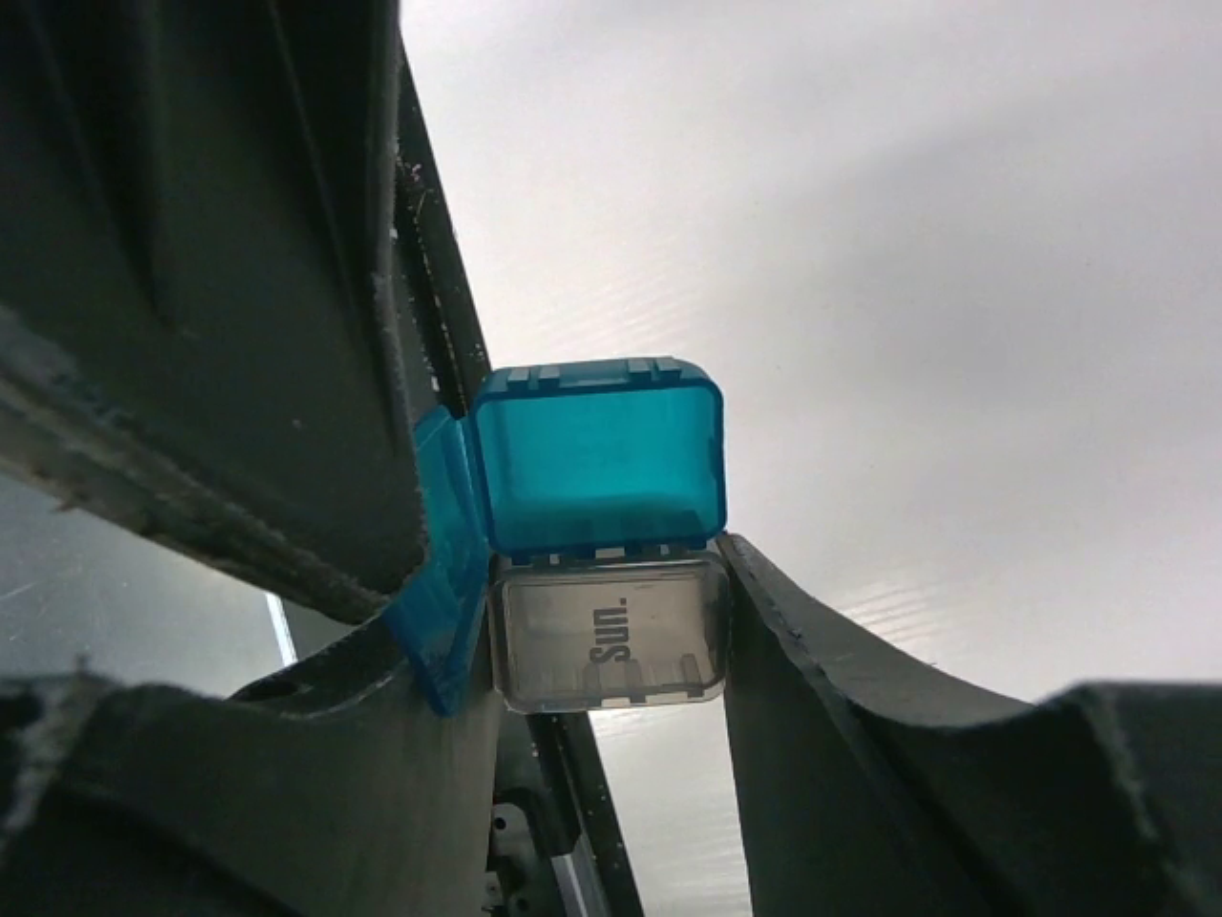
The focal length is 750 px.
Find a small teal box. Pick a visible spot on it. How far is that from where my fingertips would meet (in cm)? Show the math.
Where the fingertips would meet: at (613, 548), depth ≈ 14.9 cm
Small teal box: at (600, 453), depth ≈ 11.5 cm
Forward = object depth - fingertip depth = 11.5 - 14.9 = -3.4 cm
Right of the fingertips ≈ -0.2 cm
Down from the fingertips ≈ -1.8 cm
Total distance = sqrt(forward^2 + right^2 + down^2) = sqrt((-3.4)^2 + (-0.2)^2 + (-1.8)^2) = 3.9 cm
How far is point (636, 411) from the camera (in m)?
0.114
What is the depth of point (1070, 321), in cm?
28.8
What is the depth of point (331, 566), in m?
0.065
